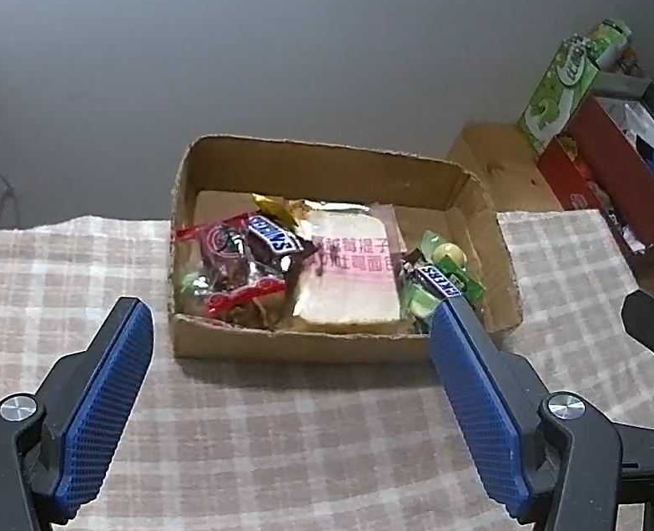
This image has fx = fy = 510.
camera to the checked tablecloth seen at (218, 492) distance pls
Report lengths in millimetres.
314 millimetres
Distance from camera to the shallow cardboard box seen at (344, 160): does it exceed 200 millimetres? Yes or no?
yes
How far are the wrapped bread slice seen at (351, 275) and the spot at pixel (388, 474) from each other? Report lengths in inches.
6.0 inches
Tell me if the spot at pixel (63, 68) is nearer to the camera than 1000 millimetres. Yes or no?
yes
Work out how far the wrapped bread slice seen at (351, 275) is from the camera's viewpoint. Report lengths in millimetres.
388 millimetres
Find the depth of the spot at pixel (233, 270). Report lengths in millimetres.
338 millimetres
